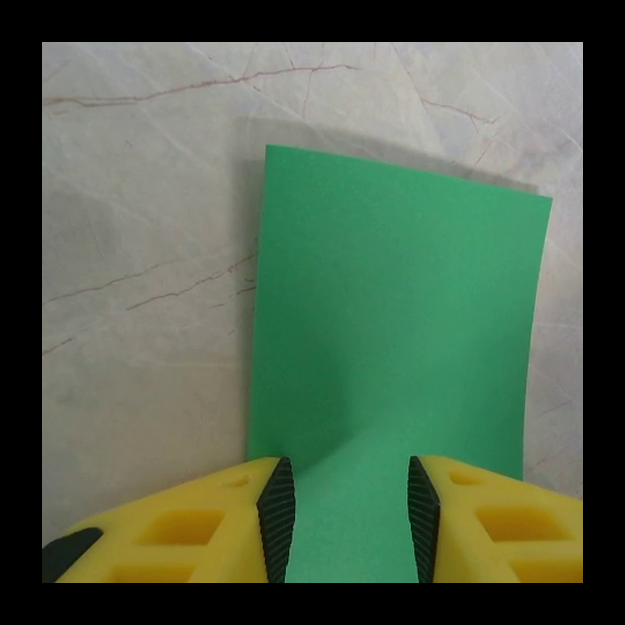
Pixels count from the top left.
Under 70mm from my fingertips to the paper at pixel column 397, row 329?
Yes.
